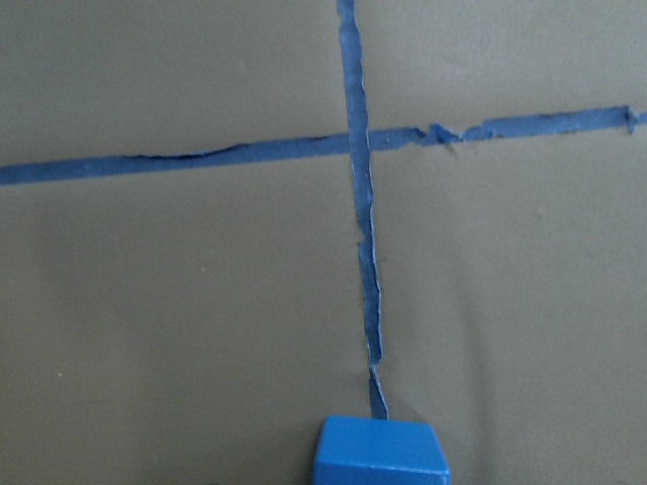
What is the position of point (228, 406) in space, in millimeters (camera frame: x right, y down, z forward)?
(-46, 80, 227)

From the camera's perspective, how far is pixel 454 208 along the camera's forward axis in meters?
0.223

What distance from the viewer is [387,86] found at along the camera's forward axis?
22.7 centimetres

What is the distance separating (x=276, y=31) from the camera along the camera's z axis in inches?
9.11

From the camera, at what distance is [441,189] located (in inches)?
8.81

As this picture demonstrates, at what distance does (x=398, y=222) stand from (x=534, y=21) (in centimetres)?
11.6

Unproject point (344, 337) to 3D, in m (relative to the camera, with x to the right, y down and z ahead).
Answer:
(0.009, 0.047, 0.224)

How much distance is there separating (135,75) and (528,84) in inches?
7.58

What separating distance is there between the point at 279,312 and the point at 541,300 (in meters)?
0.124

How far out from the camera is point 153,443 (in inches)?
8.99

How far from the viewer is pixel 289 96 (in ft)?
0.754

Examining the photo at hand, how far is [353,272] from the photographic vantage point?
22.5 cm

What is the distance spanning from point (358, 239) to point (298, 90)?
3.12 inches

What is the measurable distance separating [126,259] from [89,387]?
66 mm

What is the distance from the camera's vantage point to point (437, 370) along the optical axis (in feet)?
0.725

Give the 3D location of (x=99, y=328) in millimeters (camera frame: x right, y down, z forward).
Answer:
(-112, 44, 232)

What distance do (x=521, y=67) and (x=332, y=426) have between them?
0.623 ft

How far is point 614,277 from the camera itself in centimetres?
21.7
